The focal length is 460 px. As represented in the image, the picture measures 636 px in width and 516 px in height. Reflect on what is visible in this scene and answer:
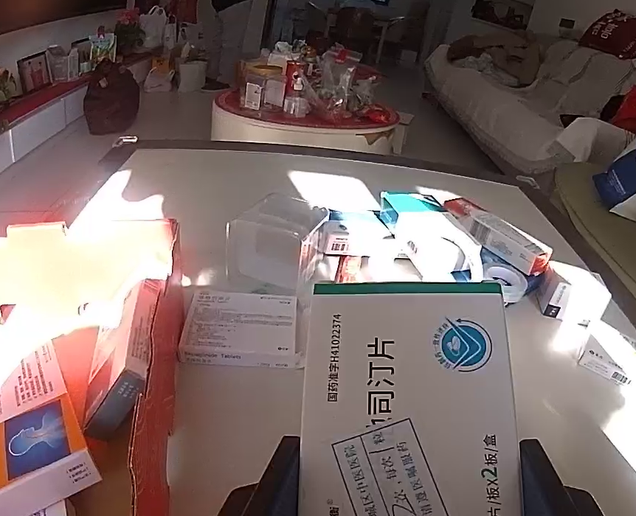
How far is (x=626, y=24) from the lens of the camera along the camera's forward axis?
6.640ft

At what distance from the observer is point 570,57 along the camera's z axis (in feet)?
8.164

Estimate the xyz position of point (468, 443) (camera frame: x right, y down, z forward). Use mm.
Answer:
(37, 46, 102)

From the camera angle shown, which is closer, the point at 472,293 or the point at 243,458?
the point at 472,293

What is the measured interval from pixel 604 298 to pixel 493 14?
200.65 inches

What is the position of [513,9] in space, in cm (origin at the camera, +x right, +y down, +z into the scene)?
(197.6, -287.9, 416.4)

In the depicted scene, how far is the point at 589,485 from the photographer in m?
0.247

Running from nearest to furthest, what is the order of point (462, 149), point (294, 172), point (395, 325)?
1. point (395, 325)
2. point (294, 172)
3. point (462, 149)

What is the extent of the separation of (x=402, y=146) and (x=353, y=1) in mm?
3977

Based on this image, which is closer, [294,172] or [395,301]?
[395,301]

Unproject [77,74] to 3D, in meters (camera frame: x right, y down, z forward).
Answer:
(-1.569, -1.205, 2.429)

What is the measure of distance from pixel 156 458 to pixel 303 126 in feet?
4.579

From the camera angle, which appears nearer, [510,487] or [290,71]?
[510,487]

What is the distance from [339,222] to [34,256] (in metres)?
0.285

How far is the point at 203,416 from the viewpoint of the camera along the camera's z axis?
281 millimetres

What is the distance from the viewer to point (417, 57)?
5.417 meters

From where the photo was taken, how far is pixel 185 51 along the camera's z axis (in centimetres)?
333.3

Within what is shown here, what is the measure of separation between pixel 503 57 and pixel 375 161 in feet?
9.745

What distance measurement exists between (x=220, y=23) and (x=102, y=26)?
929 mm

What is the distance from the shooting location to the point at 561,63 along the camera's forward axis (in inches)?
100.76

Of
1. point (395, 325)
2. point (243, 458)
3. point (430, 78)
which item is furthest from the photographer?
point (430, 78)

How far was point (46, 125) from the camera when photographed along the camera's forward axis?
2.066 metres

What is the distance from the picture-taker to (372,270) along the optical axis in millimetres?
431
